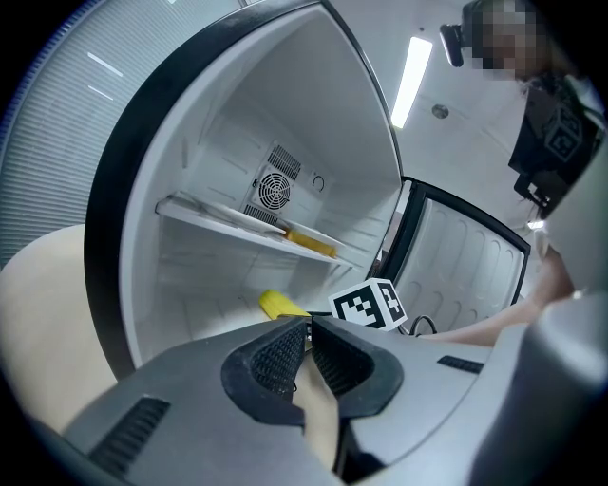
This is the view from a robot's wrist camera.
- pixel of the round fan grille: x=276, y=191
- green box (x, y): green box not found
